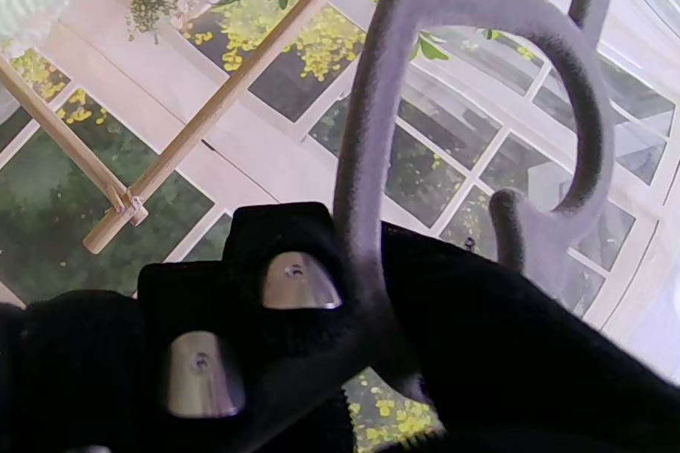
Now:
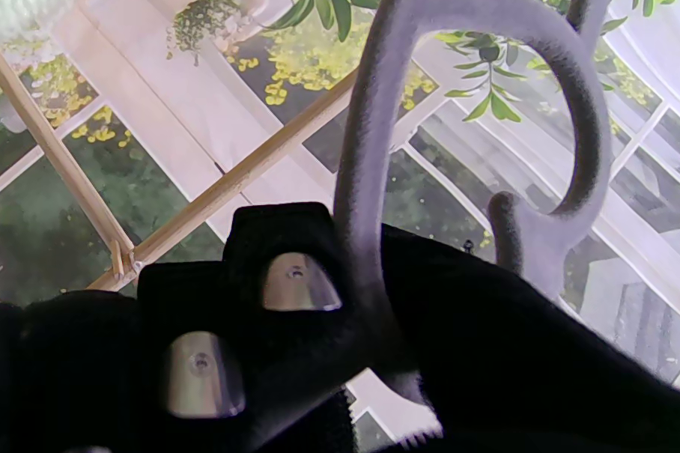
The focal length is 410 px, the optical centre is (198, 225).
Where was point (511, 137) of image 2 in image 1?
[443, 73]
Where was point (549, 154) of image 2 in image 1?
[477, 83]
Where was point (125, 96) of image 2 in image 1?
[96, 78]
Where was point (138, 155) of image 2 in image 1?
[116, 128]
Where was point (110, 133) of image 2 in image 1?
[87, 113]
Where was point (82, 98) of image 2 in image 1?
[56, 85]
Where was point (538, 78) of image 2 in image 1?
hidden
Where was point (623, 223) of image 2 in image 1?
[550, 132]
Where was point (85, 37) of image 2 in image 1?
[49, 30]
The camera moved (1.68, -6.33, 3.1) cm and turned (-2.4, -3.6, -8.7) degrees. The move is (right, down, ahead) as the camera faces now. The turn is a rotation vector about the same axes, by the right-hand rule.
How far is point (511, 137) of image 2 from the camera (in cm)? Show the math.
In image 1: (443, 73)
Lens distortion: small
With the camera's turn undone = (443, 73) rotated by (2.4, 3.6, 8.7) degrees = (507, 90)
Parallax in y = 90 - 137 = -47 px
Pixels from centre = 90 - 225 = -135 px
Depth = (focal length * move down - pixels from centre * move ahead) / parallax = (410 * (-6.33) - (-135) * 3.1) / (-47) = (-2595.3 - (-418.5)) / (-47) = -2176.8 / (-47) = 46.3 cm
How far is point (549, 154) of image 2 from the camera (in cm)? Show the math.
In image 1: (477, 83)
Lens distortion: small
With the camera's turn undone = (477, 83) rotated by (2.4, 3.6, 8.7) degrees = (542, 105)
Parallax in y = 105 - 154 = -49 px
Pixels from centre = 105 - 225 = -120 px
Depth = (focal length * move down - pixels from centre * move ahead) / parallax = (410 * (-6.33) - (-120) * 3.1) / (-49) = (-2595.3 - (-372)) / (-49) = -2223.3 / (-49) = 45.4 cm
